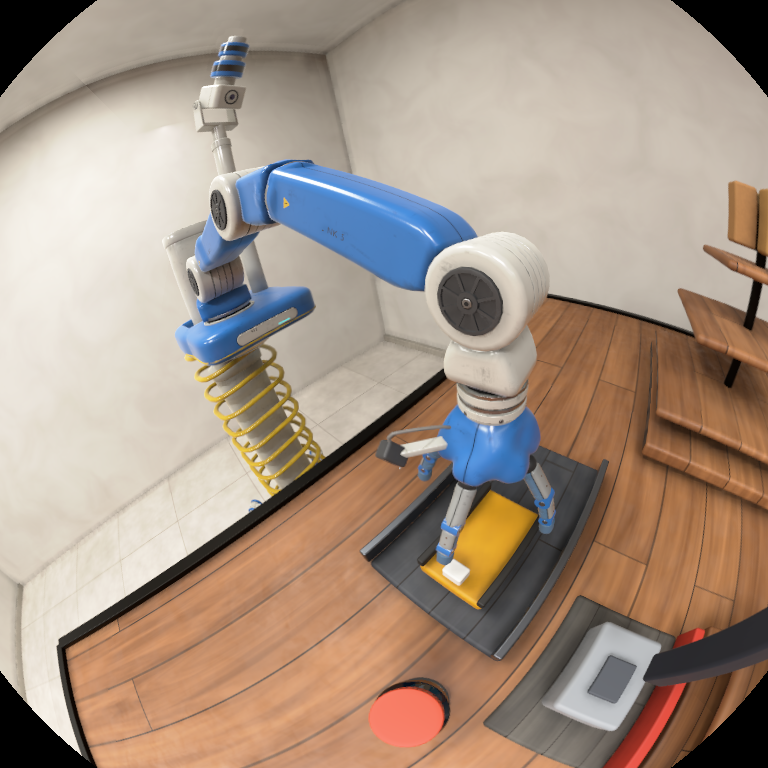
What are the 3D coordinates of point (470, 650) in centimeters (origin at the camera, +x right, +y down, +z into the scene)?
(10.9, 33.6, 24.2)

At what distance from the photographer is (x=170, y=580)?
0.344 m

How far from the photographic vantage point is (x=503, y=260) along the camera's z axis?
134mm

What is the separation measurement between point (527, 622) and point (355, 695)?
0.233m

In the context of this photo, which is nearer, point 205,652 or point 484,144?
point 205,652

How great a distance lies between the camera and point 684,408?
0.337 m

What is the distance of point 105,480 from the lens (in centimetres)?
133.9

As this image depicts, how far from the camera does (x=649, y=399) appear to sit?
1.533ft

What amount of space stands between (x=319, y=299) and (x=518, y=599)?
2.326m

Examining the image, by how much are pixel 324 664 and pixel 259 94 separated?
2.837 metres

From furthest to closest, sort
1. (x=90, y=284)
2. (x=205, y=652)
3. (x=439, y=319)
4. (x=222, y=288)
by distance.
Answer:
(x=90, y=284) > (x=222, y=288) > (x=205, y=652) > (x=439, y=319)

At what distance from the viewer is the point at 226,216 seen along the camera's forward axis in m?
0.284

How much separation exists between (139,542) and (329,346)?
2.192 m

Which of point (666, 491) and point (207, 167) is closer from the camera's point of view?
point (666, 491)

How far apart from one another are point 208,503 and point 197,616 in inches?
58.09

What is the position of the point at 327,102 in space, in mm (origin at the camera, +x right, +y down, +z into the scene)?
(-477, -2375, 1578)

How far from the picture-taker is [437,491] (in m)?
0.437

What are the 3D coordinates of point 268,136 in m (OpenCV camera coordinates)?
(-0.848, -1.817, 1.449)

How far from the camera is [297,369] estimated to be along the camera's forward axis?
232.7 centimetres

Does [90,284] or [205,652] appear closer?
[205,652]

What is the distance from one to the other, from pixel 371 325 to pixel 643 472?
2.550 metres

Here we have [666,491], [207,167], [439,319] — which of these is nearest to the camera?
[439,319]

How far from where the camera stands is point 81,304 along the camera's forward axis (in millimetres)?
1019
